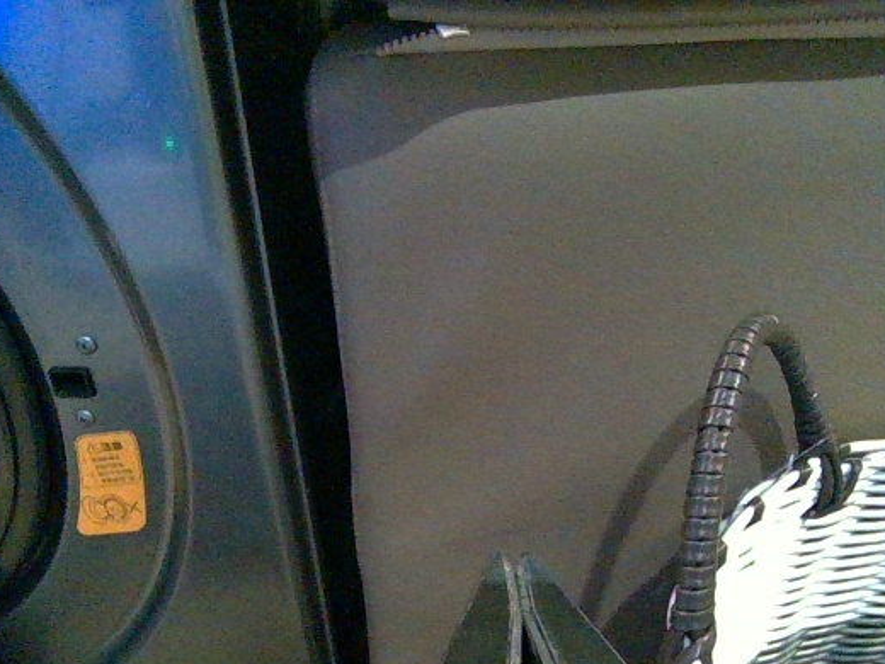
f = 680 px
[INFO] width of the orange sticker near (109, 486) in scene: 3.6 cm
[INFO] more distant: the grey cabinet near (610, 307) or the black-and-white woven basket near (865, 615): The black-and-white woven basket
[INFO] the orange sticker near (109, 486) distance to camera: 34.5 cm
